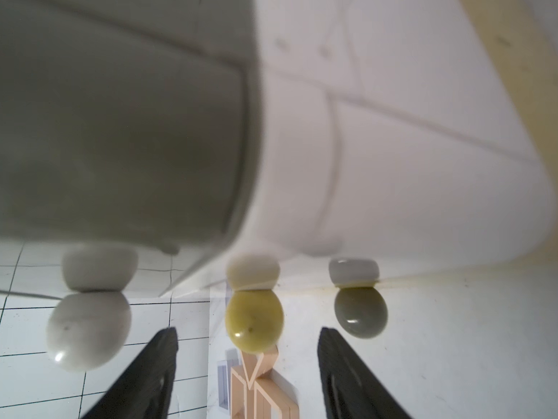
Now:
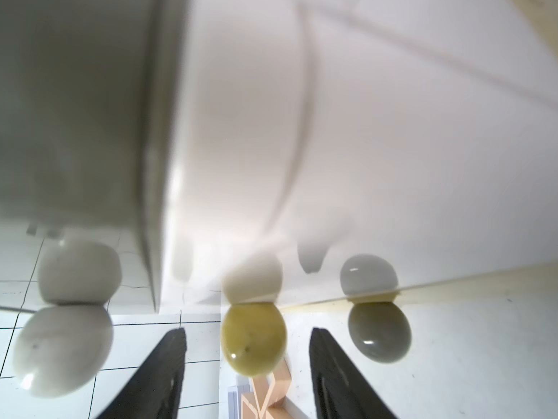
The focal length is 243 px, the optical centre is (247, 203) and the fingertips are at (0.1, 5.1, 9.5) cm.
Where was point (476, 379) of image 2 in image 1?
[436, 350]
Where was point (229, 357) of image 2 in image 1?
[233, 336]
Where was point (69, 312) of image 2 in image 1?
[92, 298]
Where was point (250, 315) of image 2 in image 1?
[252, 301]
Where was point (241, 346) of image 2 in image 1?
[244, 327]
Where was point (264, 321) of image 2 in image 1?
[265, 306]
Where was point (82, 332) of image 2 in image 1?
[105, 315]
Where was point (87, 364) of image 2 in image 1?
[111, 343]
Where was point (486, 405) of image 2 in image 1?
[442, 370]
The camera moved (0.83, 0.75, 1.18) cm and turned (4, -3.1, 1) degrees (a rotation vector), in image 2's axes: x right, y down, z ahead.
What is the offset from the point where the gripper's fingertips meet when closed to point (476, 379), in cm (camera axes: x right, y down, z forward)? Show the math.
Same point in image 1: (436, 350)
Lens distortion: small
Corrected for the turn = (436, 350) rotated by (-4, 3.1, -1) degrees = (471, 378)
Shift in x = 471 - 476 = -5 px, too small to triangulate
Depth ≈ 11.3 cm
Right of the camera ≈ 10.7 cm
Down from the camera ≈ 7.7 cm
Offset = (right, down, depth) - fingertips = (10.7, 7.7, 11.3) - (0.1, 5.1, 9.5) = (10.6, 2.6, 1.8) cm
Is that point where the fingertips would close? no
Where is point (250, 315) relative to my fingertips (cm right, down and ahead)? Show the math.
Same point in image 1: (252, 301)
Lens distortion: small
Corrected for the turn = (252, 301) rotated by (-4, 3.1, -1) degrees = (267, 321)
Shift in x = 267 - 250 = 17 px
Pixels from centre = 267 - 247 = 20 px
Depth = (focal length · move right - pixels from centre · move ahead) / shift = (243 · 0.83 - 20 · 1.18) / 17 = (201.69 - 23.6) / 17 = 178.09 / 17 = 10.5 cm
Right of the camera ≈ 0.1 cm
Down from the camera ≈ 4.5 cm
Offset = (right, down, depth) - fingertips = (0.1, 4.5, 10.5) - (0.1, 5.1, 9.5) = (0.0, -0.6, 1.0) cm
Is that point where the fingertips would close? maybe
